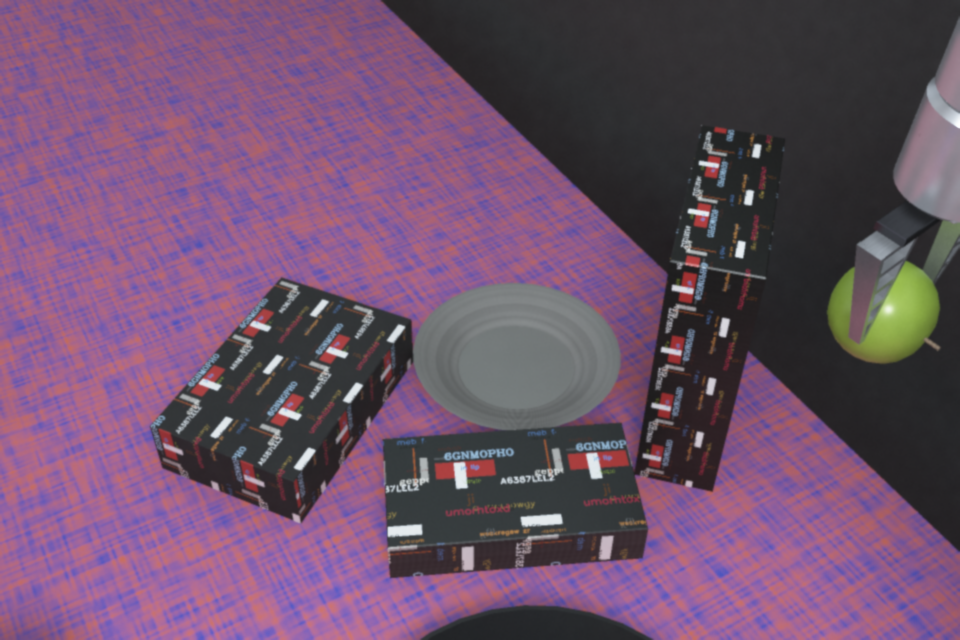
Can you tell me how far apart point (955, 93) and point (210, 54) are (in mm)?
926

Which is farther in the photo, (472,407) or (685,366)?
(472,407)

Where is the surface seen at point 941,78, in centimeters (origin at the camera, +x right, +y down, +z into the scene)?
(22.7, -11.9, 54.4)

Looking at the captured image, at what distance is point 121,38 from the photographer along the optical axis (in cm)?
128.7

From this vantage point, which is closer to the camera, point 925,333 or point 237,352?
point 925,333

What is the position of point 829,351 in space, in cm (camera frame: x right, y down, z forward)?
(32.1, 2.9, 101.6)

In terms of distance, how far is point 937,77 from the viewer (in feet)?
1.803

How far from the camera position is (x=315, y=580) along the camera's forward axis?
76.0cm

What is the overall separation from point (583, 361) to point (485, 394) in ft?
0.286

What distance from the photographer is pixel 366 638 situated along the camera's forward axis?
729mm

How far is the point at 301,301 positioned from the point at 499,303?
0.556ft

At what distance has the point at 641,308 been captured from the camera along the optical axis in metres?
0.962

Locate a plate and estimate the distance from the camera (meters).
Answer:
(516, 356), 0.913 meters

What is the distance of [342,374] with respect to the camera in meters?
0.833

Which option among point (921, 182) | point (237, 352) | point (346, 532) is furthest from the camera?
point (237, 352)

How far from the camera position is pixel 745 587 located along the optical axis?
76.0 centimetres

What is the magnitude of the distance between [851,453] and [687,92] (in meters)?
0.401

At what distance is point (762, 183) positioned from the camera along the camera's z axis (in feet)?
2.432
